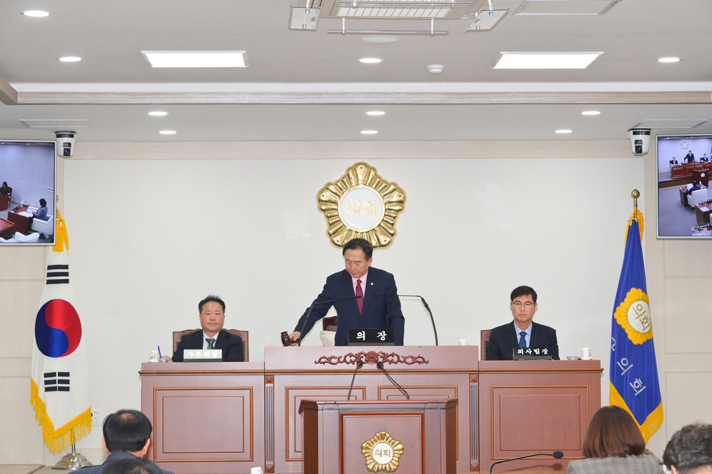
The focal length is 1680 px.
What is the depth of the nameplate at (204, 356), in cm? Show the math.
Opposite edges: (183, 355), (222, 355)
Physical size across the view ≈ 25.0 cm
Apparent size = 222 − 183 = 39 px
Distance = focal length × physical size / apparent size = 1680 × 25.0 / 39 = 1076.9 cm
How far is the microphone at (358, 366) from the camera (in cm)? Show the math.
Opposite edges: (362, 360), (347, 399)
Physical size across the view ≈ 22.7 cm
Apparent size = √((362 − 347)² + (399 − 360)²) = 42 px
Distance = focal length × physical size / apparent size = 1680 × 22.7 / 42 = 908.0 cm
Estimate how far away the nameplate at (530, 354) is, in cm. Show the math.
Opposite edges: (512, 355), (552, 355)
Physical size across the view ≈ 25.3 cm
Apparent size = 552 − 512 = 40 px
Distance = focal length × physical size / apparent size = 1680 × 25.3 / 40 = 1062.6 cm
